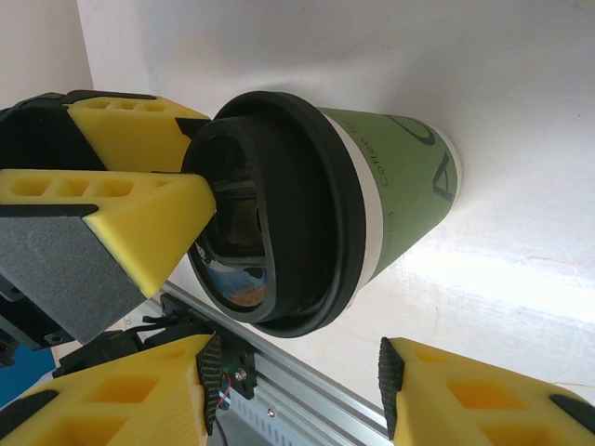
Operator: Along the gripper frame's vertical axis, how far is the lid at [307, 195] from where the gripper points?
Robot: up by 1.3in
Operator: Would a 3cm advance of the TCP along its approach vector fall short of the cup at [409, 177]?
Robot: yep
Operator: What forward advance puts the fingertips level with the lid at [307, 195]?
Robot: 1.0in
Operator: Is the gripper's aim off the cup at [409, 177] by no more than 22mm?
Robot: nope
